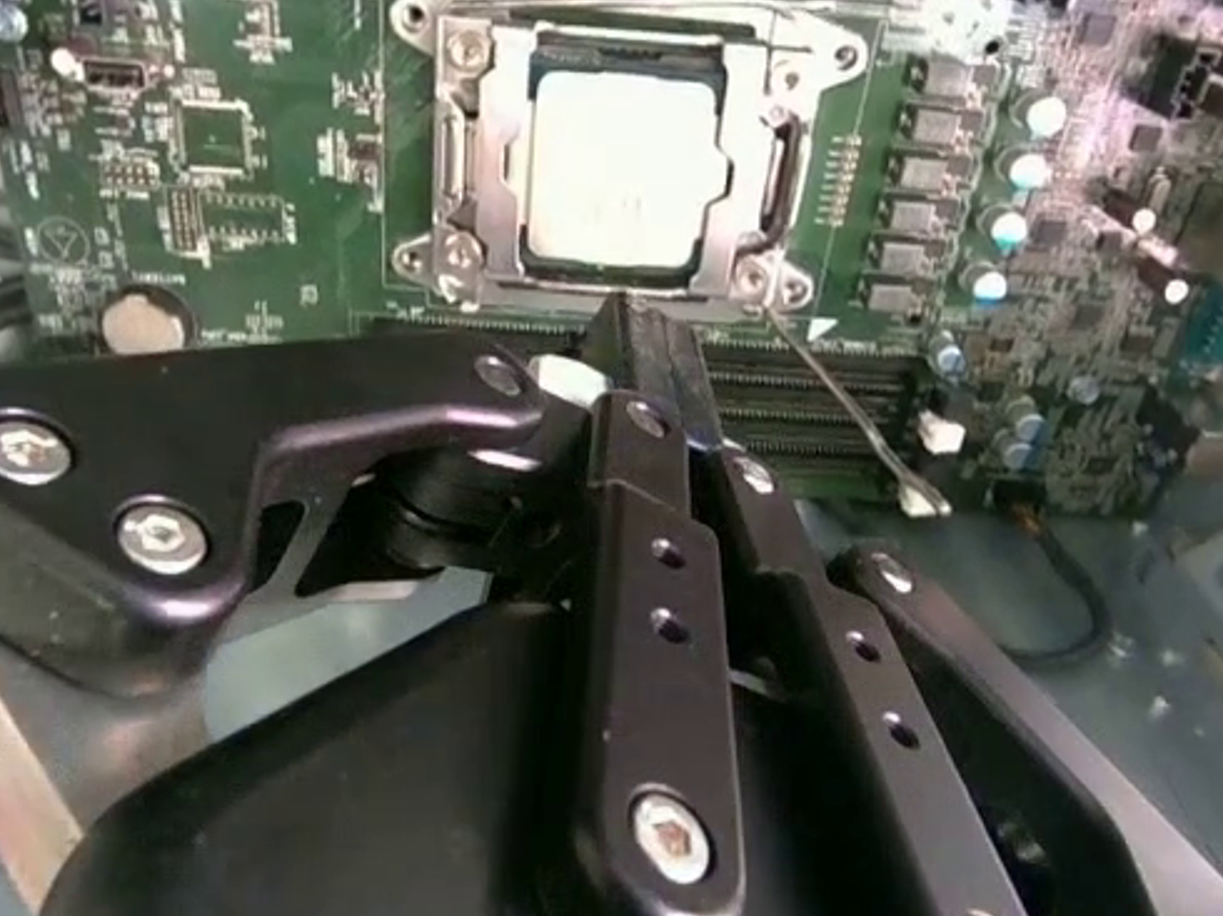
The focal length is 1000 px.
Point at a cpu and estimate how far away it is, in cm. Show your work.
Pixel: (617, 168)
Edge pixels: (528, 164), (725, 176)
Apparent size = √((725 − 528)² + (176 − 164)²) = 197 px
True size ≈ 4.4 cm
Distance = focal length × true size / apparent size = 1000 × 4.4 / 197 = 22.3 cm
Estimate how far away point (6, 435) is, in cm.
7.1
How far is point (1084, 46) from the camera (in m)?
0.21
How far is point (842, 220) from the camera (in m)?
0.23
